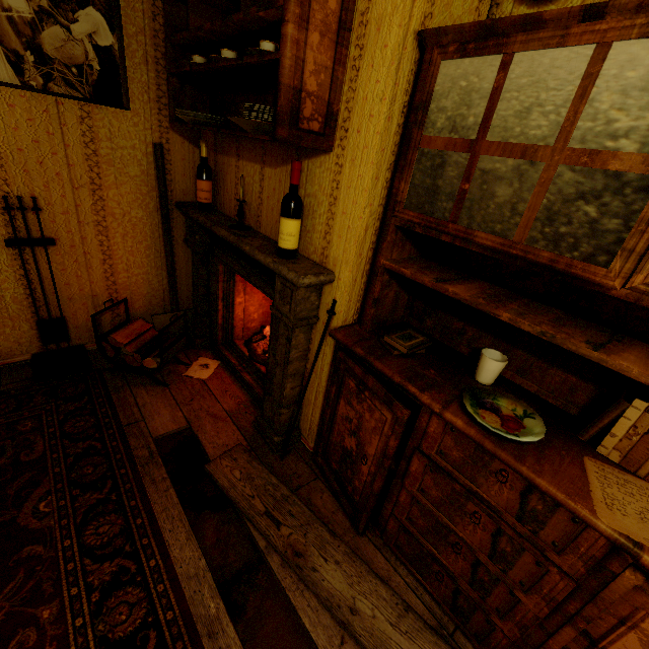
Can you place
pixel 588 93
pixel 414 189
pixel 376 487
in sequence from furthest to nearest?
pixel 376 487 → pixel 414 189 → pixel 588 93

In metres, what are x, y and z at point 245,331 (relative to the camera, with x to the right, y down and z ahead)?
(-0.72, 0.06, 2.99)

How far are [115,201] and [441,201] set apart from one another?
7.61 ft

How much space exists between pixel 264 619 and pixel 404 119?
2199 millimetres

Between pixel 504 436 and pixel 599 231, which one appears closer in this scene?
pixel 599 231

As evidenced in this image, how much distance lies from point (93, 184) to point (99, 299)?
0.88 metres

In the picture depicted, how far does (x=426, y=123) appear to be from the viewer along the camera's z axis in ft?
4.14

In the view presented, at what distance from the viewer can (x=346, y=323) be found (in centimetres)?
175

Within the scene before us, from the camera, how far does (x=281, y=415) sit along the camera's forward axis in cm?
204

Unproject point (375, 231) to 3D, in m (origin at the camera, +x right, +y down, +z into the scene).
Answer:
(0.25, -0.45, 1.57)

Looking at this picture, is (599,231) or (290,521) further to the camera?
(290,521)

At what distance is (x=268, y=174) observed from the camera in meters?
1.94

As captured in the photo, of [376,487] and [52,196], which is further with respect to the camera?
[52,196]

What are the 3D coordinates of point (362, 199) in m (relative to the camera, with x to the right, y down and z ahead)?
(0.17, -0.55, 1.44)

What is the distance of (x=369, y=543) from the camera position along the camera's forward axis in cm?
171

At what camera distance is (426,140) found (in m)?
1.27

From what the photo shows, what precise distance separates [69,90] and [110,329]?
5.51 feet

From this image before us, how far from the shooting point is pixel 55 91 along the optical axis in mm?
1943

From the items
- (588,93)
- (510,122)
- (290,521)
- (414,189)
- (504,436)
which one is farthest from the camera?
(290,521)

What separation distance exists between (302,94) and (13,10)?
1.77 metres

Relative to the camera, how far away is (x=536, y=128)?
0.97 m

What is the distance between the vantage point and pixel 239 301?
2.79m

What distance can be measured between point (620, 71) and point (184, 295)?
305cm
